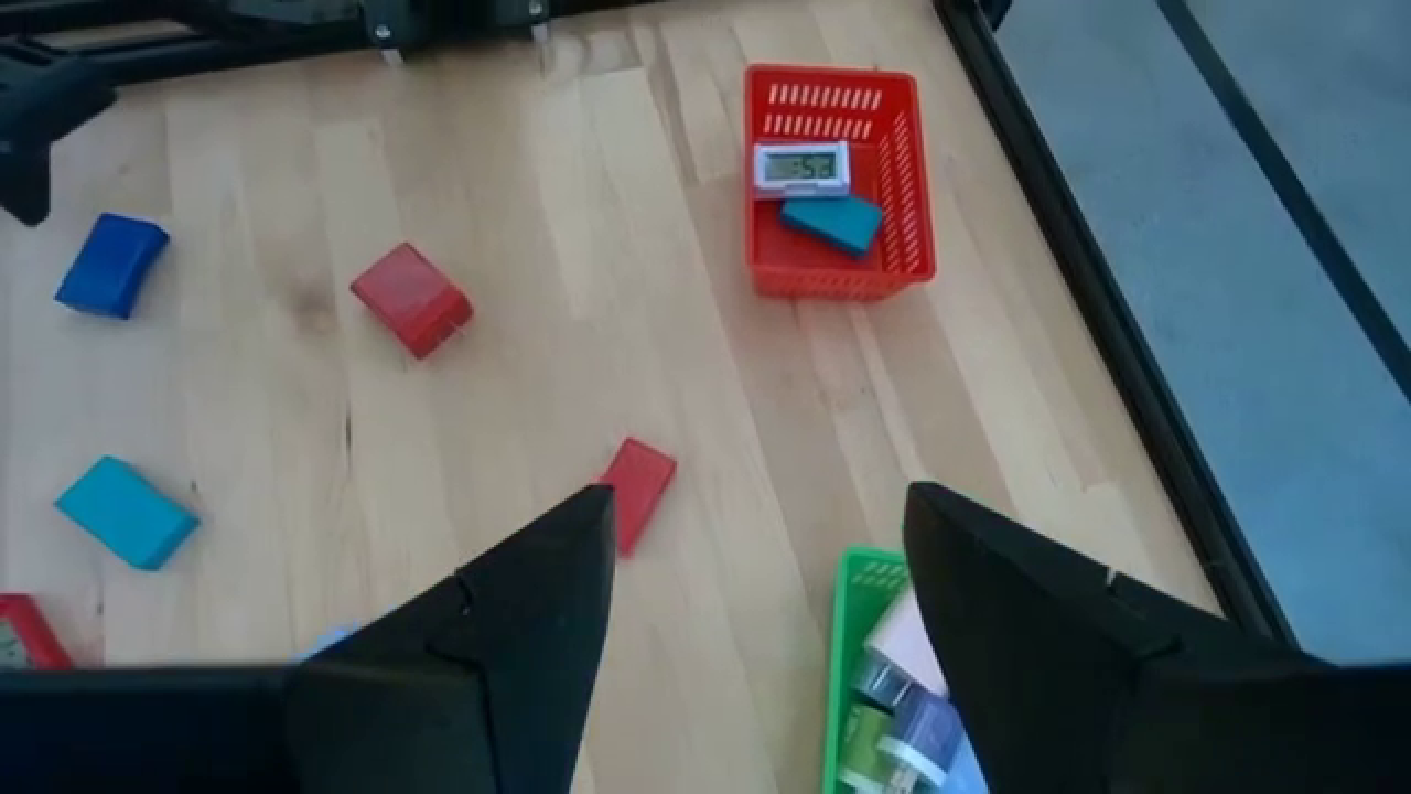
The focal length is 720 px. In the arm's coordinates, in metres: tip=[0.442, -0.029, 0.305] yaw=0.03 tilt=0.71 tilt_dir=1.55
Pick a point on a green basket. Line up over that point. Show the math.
Green basket: pixel (902, 660)
Spot straight below the gripper: (694, 618)
Error right in the picture ≈ 0.101 m
Error up in the picture ≈ -0.022 m
Picture right, in the arm's axes = (cos(yaw), sin(yaw)) = (cos(0.03), sin(0.03)) = (1.000, 0.030)
Picture up, in the arm's axes = (-sin(yaw), cos(yaw)) = (-0.030, 1.000)
Move = error right × picture right + error up × picture up = 0.101 × (1.000, 0.030) + (-0.022) × (-0.030, 1.000) = (0.102, -0.019) m
New position = tip + move = (0.442, -0.029) + (0.102, -0.019) = (0.544, -0.048) m
Distance to move = √(0.102² + (-0.019)²) = 0.104 m
Already lined up (within 0.02 m)? 0.104 ≥ 0.02, so no
